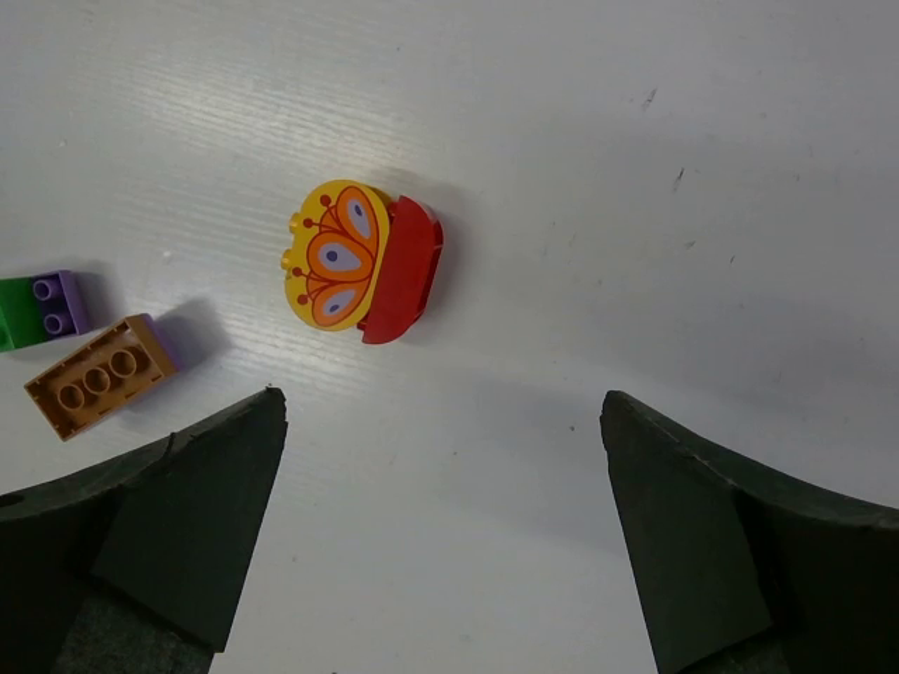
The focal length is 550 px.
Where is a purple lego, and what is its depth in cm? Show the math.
Position in the image: (58, 295)
Edges: (50, 275), (69, 333)
Size in the image = sqrt((69 - 50)^2 + (333 - 275)^2) = 61 px
Real size ≈ 2.8 cm
Distance from the camera = focal length * real size / size in the image = 550 * 2.8 / 61 = 25.2 cm
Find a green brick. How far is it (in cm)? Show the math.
Position in the image: (20, 315)
Edges: (23, 278), (23, 346)
Size in the image = 346 - 278 = 68 px
Real size ≈ 3.1 cm
Distance from the camera = focal length * real size / size in the image = 550 * 3.1 / 68 = 25.1 cm
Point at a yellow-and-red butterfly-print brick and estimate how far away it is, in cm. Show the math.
Position in the image: (347, 228)
Edges: (338, 328), (378, 191)
Size in the image = sqrt((378 - 338)^2 + (328 - 191)^2) = 143 px
Real size ≈ 5.9 cm
Distance from the camera = focal length * real size / size in the image = 550 * 5.9 / 143 = 22.7 cm
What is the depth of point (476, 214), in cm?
25.2
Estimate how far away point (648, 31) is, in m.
0.232
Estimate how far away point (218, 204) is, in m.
0.260
